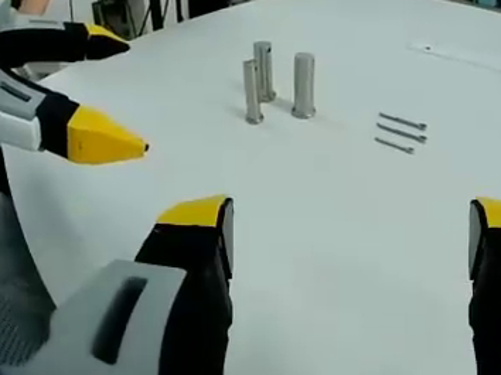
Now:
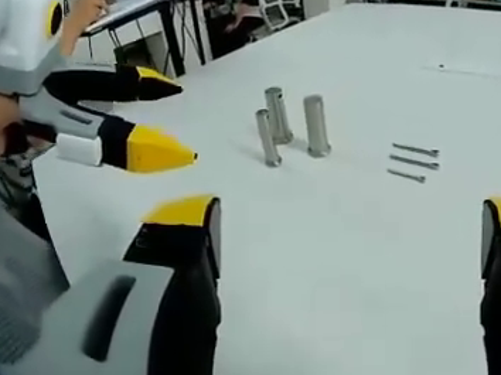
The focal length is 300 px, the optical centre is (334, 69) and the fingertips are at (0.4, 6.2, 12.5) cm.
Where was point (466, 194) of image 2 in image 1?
[452, 175]
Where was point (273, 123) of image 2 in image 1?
[259, 79]
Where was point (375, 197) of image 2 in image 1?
[361, 166]
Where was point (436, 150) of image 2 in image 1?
[424, 124]
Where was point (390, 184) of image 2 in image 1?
[377, 153]
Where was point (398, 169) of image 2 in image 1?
[385, 138]
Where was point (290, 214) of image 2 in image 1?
[273, 174]
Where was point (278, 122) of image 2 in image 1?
[262, 79]
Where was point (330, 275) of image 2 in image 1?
[316, 242]
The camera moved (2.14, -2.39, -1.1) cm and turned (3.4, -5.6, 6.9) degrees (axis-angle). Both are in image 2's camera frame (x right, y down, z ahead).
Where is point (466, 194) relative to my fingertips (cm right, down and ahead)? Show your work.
In image 1: (452, 175)
Lens distortion: too large to triangulate
Estimated depth ≈ 23.3 cm
Right of the camera ≈ 11.7 cm
Down from the camera ≈ 11.2 cm
From the fingertips = (right, down, depth) − fingertips = (11.7, 11.2, 23.3) − (0.4, 6.2, 12.5) = (11.3, 5.0, 10.8) cm
Between the fingers? no
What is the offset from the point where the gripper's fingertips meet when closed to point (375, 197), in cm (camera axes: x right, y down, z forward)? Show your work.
In image 1: (361, 166)
Lens distortion: too large to triangulate
Estimated depth ≈ 24.7 cm
Right of the camera ≈ 3.6 cm
Down from the camera ≈ 11.3 cm
From the fingertips = (right, down, depth) − fingertips = (3.6, 11.3, 24.7) − (0.4, 6.2, 12.5) = (3.2, 5.1, 12.2) cm
Between the fingers? no
